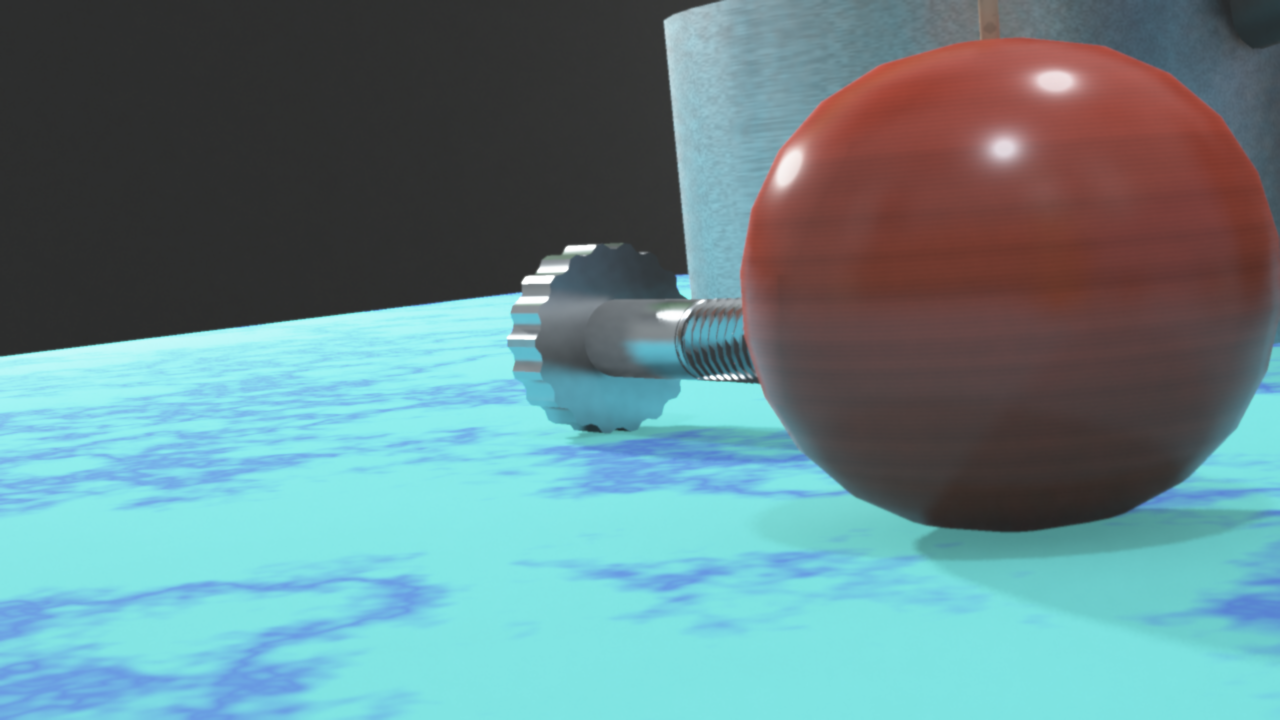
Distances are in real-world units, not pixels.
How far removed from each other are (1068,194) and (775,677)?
0.236ft

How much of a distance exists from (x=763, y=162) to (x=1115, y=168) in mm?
278

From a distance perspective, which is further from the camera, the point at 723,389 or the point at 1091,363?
the point at 723,389

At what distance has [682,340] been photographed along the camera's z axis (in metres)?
0.380

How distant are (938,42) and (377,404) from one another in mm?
167

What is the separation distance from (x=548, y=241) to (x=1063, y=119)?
3.133 metres

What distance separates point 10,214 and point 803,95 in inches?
133.93

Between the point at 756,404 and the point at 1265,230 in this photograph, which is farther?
the point at 756,404

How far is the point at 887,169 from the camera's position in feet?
0.779

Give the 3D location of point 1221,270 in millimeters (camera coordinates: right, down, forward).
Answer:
(67, -10, 236)

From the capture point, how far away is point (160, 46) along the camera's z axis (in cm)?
355.4

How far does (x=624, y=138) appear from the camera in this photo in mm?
3299

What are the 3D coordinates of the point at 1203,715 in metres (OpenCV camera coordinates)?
(0.046, 0.029, 0.166)

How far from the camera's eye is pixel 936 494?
0.803 feet

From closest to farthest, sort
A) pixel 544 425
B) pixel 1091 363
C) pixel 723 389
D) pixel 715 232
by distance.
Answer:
pixel 1091 363 → pixel 544 425 → pixel 723 389 → pixel 715 232

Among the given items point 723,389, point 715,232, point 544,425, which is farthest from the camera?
point 715,232

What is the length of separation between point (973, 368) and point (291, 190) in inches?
131.50

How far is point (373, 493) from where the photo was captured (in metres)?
0.346

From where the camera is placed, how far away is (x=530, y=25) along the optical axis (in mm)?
3332

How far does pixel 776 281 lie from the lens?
0.247m

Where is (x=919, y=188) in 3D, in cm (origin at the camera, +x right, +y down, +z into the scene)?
(3.2, -2.0, 23.4)

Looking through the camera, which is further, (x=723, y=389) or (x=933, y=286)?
(x=723, y=389)

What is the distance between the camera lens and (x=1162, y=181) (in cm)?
23.3
